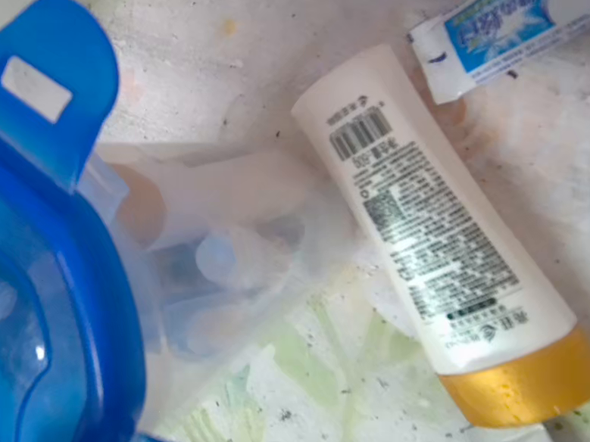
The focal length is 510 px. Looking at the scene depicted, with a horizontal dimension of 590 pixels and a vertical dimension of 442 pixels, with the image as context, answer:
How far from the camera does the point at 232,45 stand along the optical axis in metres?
0.222

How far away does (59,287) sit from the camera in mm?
89

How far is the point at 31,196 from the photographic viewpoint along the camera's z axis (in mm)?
89

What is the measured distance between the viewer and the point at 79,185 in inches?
3.66

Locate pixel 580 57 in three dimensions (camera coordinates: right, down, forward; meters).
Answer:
(0.084, -0.048, 0.187)

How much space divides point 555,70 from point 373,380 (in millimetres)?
121

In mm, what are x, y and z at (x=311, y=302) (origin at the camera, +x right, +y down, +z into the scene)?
(4, 32, 229)

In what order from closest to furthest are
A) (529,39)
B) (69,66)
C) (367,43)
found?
(69,66) → (529,39) → (367,43)

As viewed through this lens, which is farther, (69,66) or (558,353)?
(558,353)

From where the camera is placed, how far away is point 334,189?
0.221 meters

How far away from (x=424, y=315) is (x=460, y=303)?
0.012 m

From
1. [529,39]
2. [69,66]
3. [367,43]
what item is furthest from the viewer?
[367,43]

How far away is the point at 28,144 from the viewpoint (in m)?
0.091

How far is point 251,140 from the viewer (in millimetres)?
227

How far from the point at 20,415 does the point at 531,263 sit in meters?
0.156

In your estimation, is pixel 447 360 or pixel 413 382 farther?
pixel 413 382

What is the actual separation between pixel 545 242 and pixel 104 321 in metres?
0.157

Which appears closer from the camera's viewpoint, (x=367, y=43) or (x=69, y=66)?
(x=69, y=66)

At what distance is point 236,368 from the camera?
24.7 centimetres

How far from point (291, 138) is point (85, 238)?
0.141m

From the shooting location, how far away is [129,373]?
91 mm

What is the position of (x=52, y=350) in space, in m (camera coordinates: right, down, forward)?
(-0.047, 0.024, 0.093)

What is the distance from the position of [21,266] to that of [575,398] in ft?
0.546
